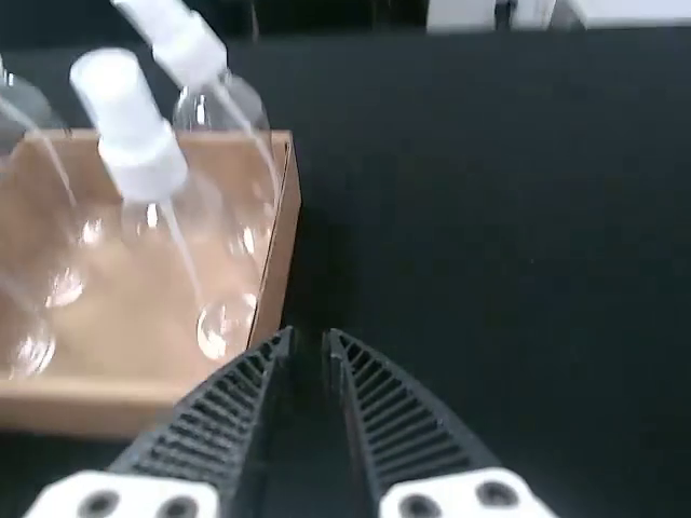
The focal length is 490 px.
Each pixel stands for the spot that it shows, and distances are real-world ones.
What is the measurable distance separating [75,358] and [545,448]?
0.249m

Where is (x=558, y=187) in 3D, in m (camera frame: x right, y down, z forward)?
(0.137, -0.042, 0.306)

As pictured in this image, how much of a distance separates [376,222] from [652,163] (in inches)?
7.06

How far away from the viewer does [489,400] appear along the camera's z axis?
9.47 inches

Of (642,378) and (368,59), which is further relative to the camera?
(368,59)

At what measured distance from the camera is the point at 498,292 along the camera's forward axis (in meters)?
0.271

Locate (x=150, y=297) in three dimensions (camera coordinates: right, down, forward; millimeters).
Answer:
(-112, 25, 292)

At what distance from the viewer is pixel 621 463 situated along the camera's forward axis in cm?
22.1

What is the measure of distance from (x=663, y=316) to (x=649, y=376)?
36 mm

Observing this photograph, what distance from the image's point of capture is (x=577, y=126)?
1.092ft

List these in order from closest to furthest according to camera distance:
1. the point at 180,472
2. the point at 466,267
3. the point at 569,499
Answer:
1. the point at 180,472
2. the point at 569,499
3. the point at 466,267

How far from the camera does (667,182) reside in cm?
30.2

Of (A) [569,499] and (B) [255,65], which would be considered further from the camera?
(B) [255,65]

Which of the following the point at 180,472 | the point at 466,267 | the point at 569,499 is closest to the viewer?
the point at 180,472

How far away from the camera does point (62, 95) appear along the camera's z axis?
40.3 centimetres

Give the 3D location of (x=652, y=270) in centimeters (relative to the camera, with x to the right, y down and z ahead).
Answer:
(17.3, 0.9, 27.1)

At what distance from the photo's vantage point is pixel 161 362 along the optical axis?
0.884 feet

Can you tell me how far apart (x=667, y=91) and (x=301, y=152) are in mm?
261

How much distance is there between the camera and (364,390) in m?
0.103

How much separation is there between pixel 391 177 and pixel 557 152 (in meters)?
0.110

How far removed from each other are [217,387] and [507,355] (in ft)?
0.609

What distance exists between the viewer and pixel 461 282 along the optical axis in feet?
0.909
